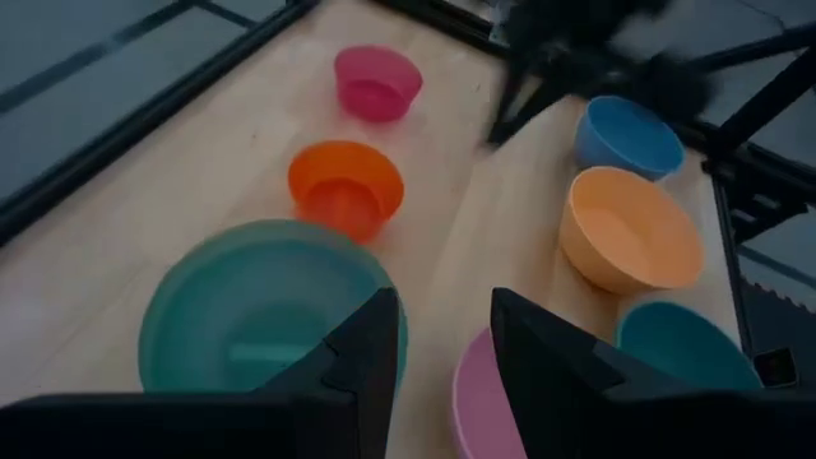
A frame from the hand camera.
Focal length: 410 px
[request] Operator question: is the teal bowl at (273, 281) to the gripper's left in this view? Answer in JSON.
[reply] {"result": true}
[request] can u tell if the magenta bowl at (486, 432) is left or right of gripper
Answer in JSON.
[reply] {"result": "right"}
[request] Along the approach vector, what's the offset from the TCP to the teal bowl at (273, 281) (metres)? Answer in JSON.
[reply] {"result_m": 0.199}
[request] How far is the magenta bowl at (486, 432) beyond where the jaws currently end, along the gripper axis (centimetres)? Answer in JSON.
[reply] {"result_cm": 17.9}
